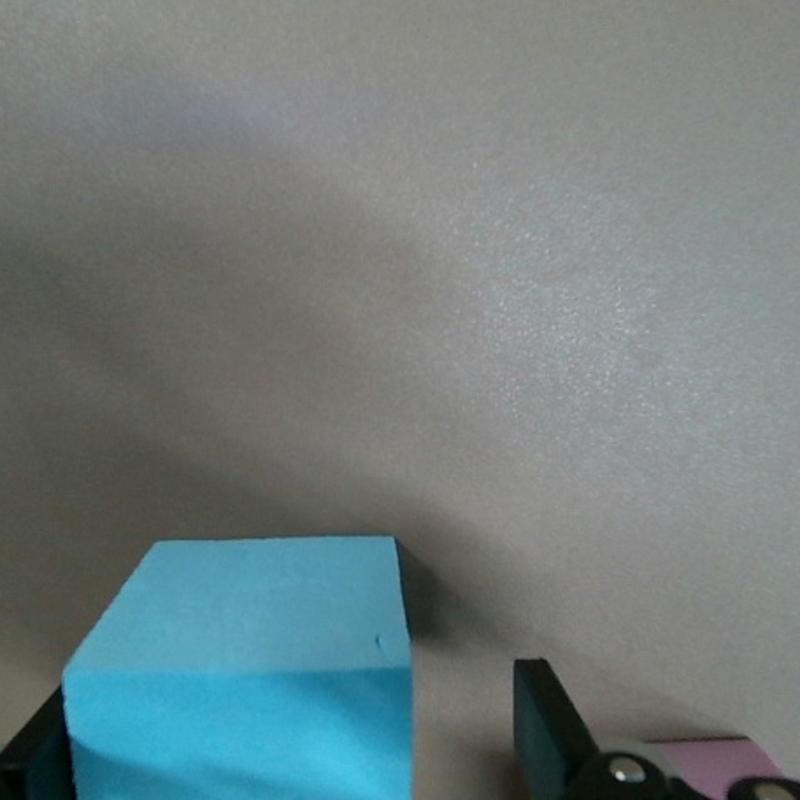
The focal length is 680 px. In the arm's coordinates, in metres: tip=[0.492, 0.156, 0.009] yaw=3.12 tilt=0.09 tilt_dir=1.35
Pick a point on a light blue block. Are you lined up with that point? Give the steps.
Light blue block: at (237, 688)
Where the gripper would land: (315, 671)
Offset right in the picture: about -0.009 m
Offset up in the picture: about 0.025 m, after correcting for the viewing angle (in raw pixels, the point is below the landing spot)
Picture right, in the arm's axes = (cos(yaw), sin(yaw)) = (cos(3.12), sin(3.12)) = (-1.000, 0.022)
Picture up, in the arm's axes = (-sin(yaw), cos(yaw)) = (-0.022, -1.000)
Move = offset right * picture right + offset up * picture up = -0.009 * (-1.000, 0.022) + 0.025 * (-0.022, -1.000) = (0.008, -0.025) m
Target = tip + move = (0.492, 0.156) + (0.008, -0.025) = (0.500, 0.131) m
Length of the move = sqrt(0.008^2 + (-0.025)^2) = 0.026 m
Lined up (within 0.02 m)? 0.026 >= 0.02, so no
